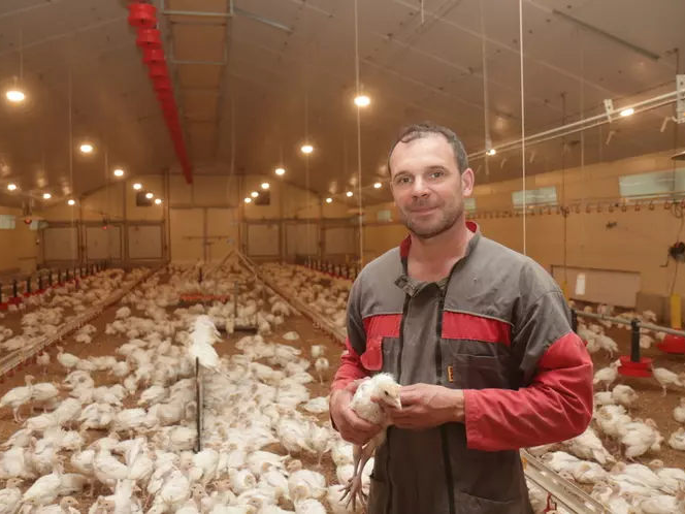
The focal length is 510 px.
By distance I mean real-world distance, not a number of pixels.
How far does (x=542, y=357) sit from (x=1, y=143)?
38.5ft

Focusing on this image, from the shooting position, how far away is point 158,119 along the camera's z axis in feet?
42.5

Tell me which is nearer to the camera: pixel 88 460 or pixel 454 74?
pixel 88 460

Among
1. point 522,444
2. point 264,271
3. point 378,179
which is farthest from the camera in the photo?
point 264,271

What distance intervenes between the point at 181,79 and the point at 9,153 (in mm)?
4459

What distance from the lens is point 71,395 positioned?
15.6 feet

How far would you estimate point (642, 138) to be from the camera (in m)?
7.27

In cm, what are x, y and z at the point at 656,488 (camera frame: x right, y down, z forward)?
(180, 133, 297)

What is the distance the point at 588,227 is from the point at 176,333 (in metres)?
7.35

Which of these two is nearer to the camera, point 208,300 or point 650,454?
point 650,454

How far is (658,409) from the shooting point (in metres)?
4.56

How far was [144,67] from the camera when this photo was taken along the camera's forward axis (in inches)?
355

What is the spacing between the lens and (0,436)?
12.7ft

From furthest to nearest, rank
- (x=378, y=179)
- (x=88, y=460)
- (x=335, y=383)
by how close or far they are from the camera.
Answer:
(x=378, y=179) → (x=88, y=460) → (x=335, y=383)

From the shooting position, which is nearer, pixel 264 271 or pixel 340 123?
pixel 340 123

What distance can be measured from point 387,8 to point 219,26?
2.12 m

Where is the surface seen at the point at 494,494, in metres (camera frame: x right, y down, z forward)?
(0.36, 0.56, 1.22)

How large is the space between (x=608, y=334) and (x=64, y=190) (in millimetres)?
18027

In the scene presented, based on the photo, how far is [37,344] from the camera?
6.57 metres

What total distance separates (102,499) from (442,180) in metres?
2.51

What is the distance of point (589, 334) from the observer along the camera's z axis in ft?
20.5

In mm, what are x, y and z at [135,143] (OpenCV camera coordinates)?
(-6276, -3425, 15222)

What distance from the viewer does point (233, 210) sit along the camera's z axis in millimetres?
22870
